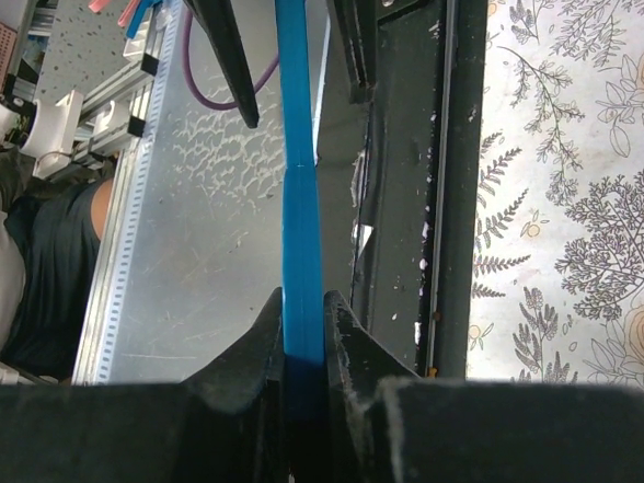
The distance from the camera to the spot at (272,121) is 503 millimeters.
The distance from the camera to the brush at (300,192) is 107 millimeters.
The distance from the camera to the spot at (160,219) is 625 millimeters.
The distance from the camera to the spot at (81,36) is 2056 millimeters.
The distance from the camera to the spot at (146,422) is 31 millimeters.
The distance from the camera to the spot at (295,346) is 97 millimeters.
